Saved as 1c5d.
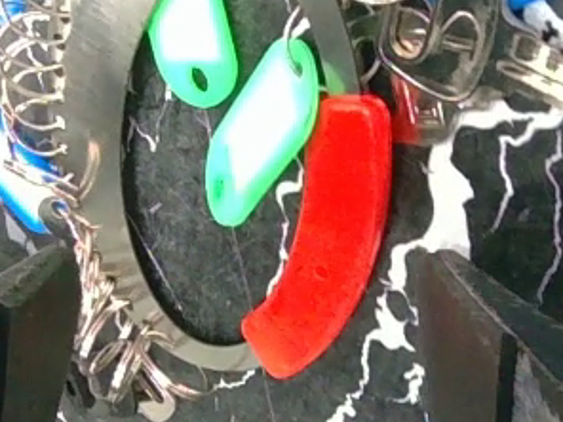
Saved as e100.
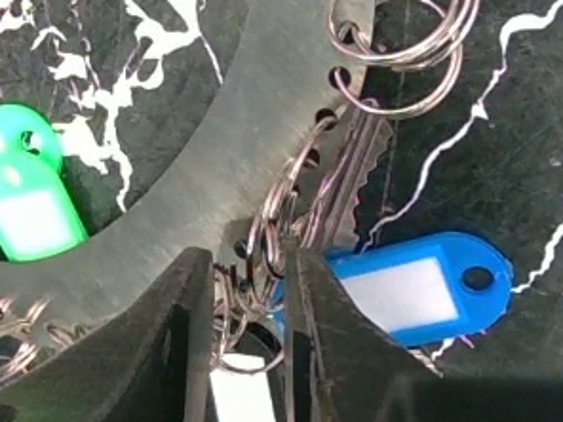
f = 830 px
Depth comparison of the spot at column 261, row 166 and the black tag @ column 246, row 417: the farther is the black tag @ column 246, row 417.
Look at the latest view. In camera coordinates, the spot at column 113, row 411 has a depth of 77 mm.
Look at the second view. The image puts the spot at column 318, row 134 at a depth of 150 mm.
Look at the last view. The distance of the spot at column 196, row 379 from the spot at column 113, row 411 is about 69 mm.
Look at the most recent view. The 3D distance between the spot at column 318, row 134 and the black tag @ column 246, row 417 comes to 73 mm.
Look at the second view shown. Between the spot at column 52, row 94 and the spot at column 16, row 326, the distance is 56 mm.
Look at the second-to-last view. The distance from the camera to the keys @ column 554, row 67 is 124 mm.
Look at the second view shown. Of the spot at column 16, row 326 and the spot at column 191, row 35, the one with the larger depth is the spot at column 16, row 326.
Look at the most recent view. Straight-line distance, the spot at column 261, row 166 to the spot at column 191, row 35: 29 mm.
